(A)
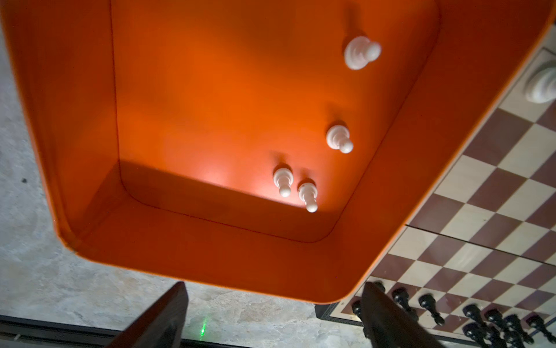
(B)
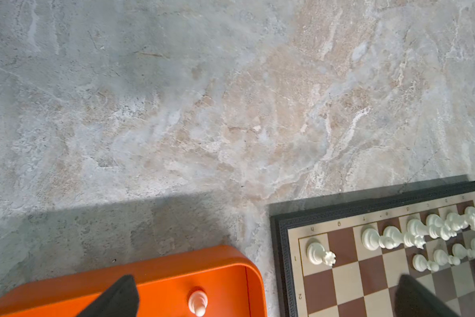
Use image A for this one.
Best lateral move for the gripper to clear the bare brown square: left.
